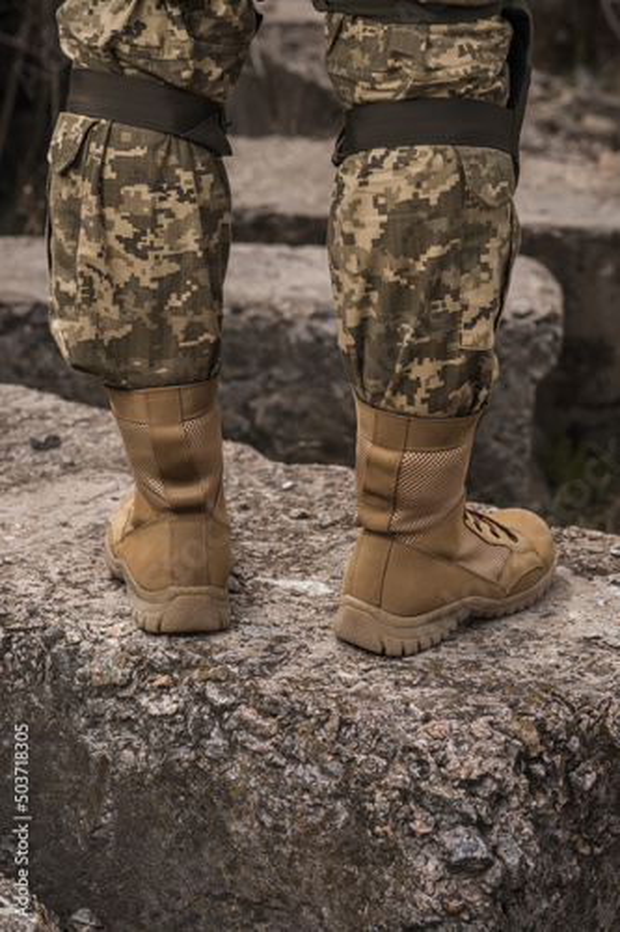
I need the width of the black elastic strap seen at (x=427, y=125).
0.04 meters

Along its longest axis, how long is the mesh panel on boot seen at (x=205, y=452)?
0.09 meters

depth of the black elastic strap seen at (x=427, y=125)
1.58 meters

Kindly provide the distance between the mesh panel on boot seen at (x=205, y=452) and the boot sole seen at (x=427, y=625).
0.30 meters

